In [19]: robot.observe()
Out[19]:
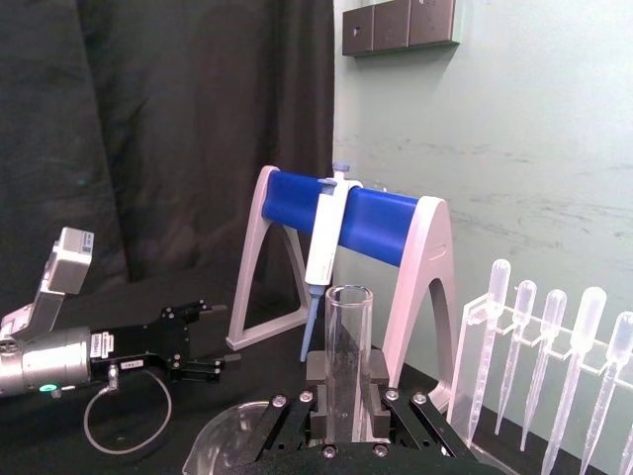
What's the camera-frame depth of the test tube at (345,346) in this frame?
The depth is 0.137m.
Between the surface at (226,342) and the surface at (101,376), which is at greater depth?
It's the surface at (226,342).
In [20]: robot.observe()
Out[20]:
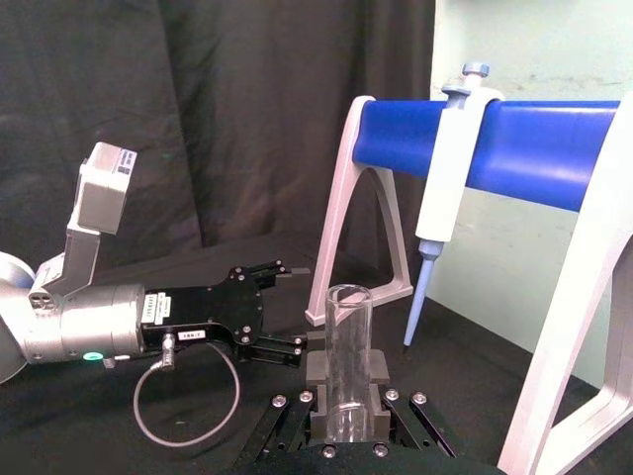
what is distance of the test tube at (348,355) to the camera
0.136m, roughly.
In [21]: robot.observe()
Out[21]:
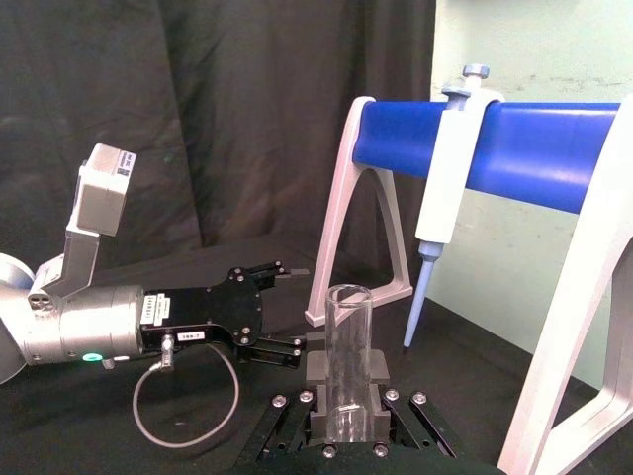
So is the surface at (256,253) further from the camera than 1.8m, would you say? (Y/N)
N
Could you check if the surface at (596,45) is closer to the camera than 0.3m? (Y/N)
N
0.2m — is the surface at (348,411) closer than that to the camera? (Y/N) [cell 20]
Y
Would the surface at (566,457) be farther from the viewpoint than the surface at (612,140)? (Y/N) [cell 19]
N
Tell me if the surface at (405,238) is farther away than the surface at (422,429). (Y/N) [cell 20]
Y
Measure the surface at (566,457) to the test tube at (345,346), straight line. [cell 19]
It's about 0.423m.
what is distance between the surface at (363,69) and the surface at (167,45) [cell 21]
Roughly 0.377m in a straight line.
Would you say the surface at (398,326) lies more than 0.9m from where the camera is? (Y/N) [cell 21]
N
